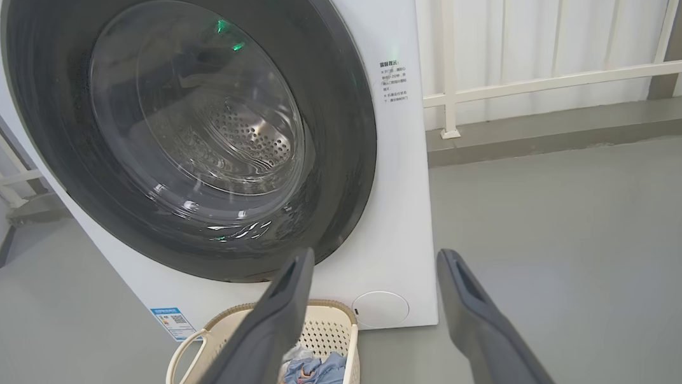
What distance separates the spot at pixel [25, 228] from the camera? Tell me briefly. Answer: It's 1.493 m away.
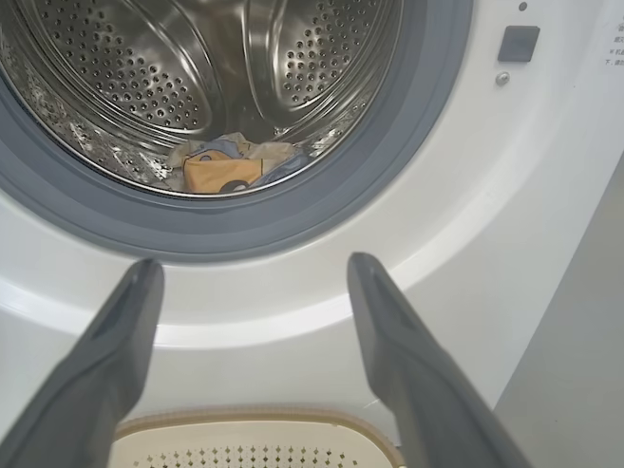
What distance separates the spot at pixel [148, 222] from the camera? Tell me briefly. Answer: It's 0.340 m away.
